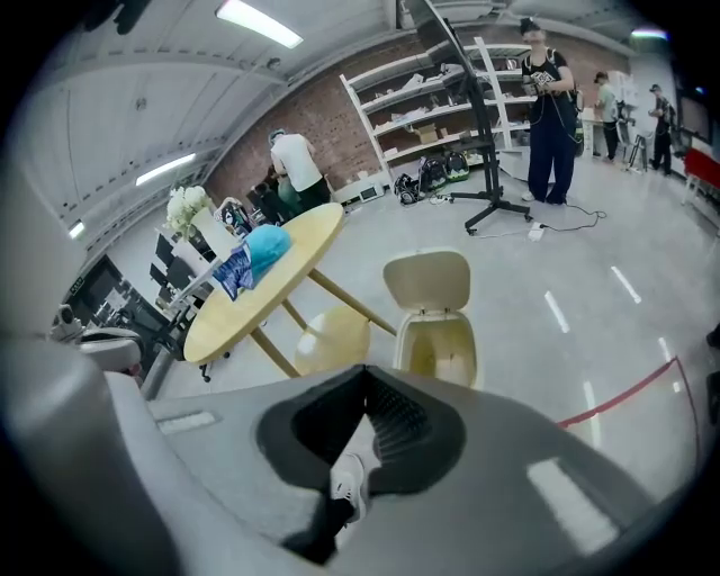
d_depth(the spot at [408, 250], the spot at [412, 281]):
103 centimetres
d_depth(the spot at [291, 135], the spot at [257, 230]):
124 centimetres
d_depth(the spot at [257, 212], the spot at [388, 146]):
78 centimetres
the spot at [361, 163] z-depth:
281 centimetres
measured distance the spot at [408, 250] to the spot at [257, 230]:
124 centimetres
3D dist the spot at [291, 135] to the spot at [361, 163]:
155 centimetres
